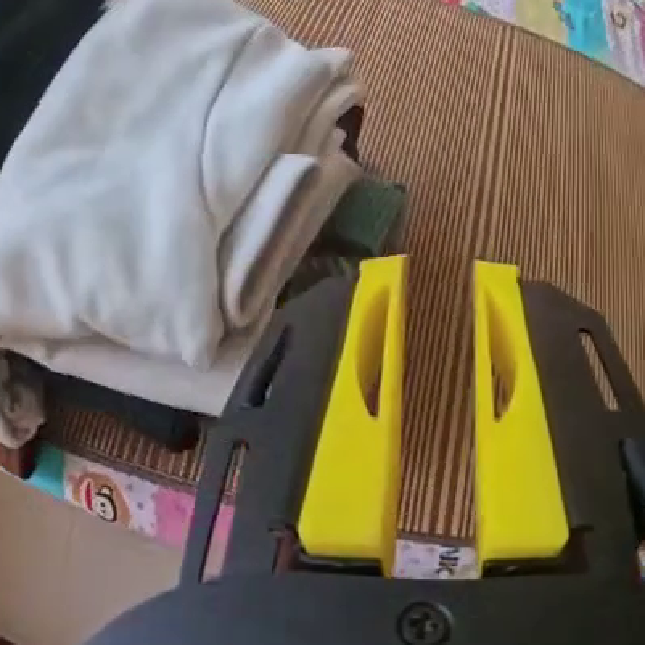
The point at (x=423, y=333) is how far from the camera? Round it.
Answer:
21in from the camera.
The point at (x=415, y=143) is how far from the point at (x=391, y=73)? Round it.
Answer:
Best guess: 6in.
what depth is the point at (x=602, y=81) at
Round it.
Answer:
26in from the camera.
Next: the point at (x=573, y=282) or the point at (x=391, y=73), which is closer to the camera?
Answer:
The point at (x=573, y=282), by the look of it.
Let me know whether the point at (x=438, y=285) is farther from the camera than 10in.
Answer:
yes
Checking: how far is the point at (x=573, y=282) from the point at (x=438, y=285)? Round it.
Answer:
~7in
